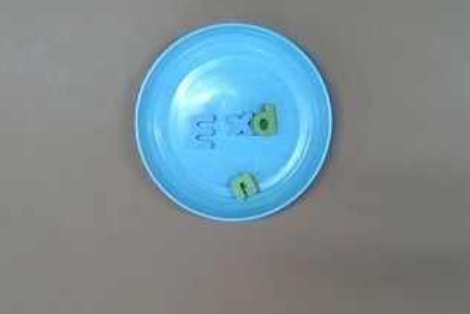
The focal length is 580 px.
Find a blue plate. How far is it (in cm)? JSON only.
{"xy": [235, 112], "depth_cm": 60.1}
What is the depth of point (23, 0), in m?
0.602
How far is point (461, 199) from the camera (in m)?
0.611
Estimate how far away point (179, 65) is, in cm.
58.8
